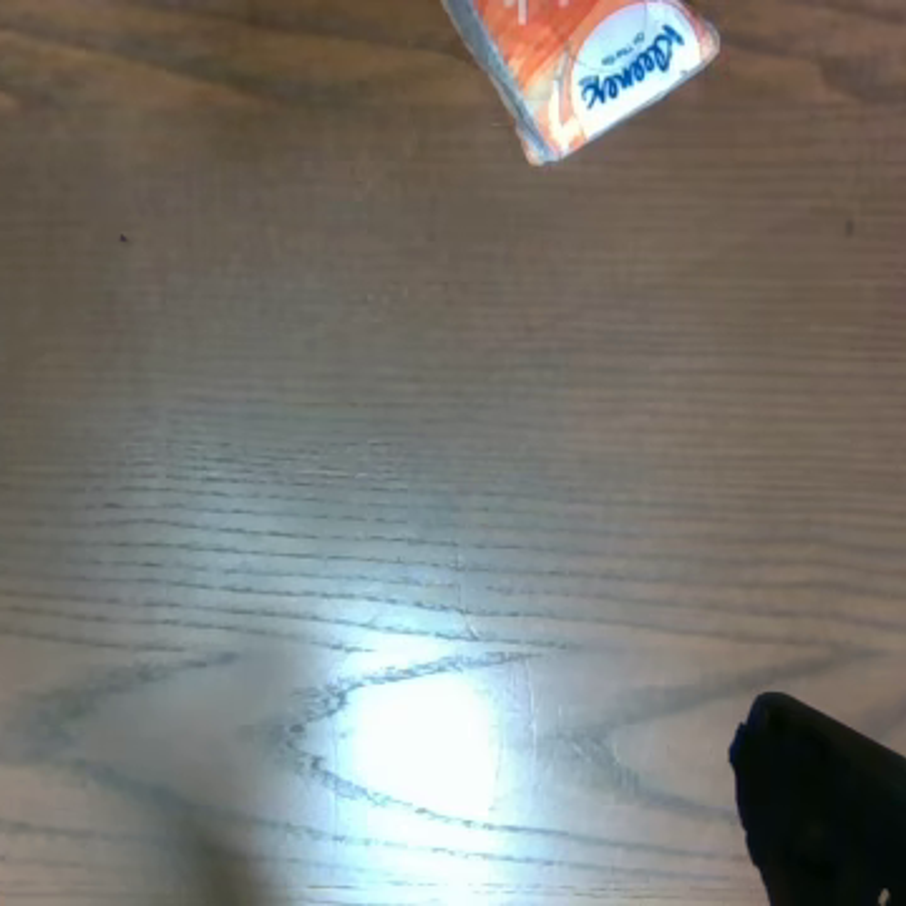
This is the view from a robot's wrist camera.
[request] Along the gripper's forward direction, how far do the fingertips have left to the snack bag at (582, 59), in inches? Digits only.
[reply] 6.3
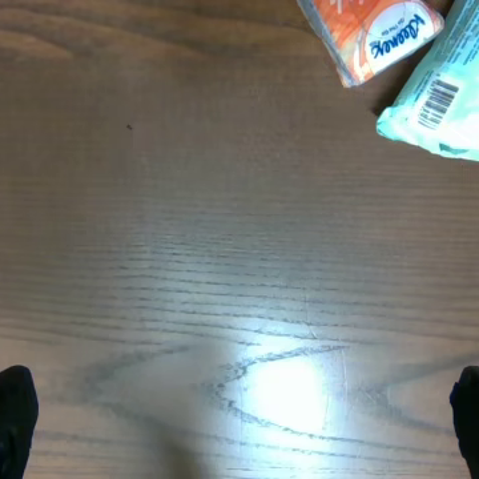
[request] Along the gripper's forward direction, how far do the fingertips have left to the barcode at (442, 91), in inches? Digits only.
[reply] 6.2
